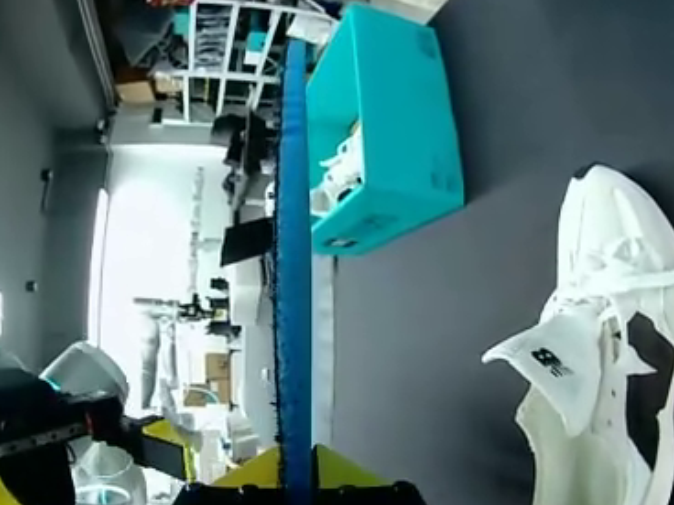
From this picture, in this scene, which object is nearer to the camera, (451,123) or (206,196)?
(451,123)

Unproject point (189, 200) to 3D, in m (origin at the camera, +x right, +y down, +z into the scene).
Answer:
(-1.727, -0.656, 4.316)

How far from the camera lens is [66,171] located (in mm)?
4053

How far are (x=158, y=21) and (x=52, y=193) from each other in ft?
9.175

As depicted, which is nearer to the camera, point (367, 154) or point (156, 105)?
point (367, 154)

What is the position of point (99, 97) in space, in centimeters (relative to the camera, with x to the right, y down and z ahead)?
(-293.4, -211.0, 397.8)

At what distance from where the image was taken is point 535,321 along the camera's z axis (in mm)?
337

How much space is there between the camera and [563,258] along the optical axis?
0.251 meters

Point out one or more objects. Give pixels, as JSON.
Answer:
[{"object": "insole", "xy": [292, 277]}]

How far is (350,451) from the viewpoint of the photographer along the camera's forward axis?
72.4 cm

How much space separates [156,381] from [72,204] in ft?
12.672

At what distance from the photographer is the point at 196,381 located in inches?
156.64

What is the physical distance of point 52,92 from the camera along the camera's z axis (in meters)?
3.319

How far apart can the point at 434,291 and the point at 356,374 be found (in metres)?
0.312

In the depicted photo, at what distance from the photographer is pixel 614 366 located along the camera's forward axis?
0.168m

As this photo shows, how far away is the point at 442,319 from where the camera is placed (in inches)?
19.32

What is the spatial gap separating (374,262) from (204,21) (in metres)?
3.200

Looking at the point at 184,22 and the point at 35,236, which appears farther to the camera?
the point at 35,236
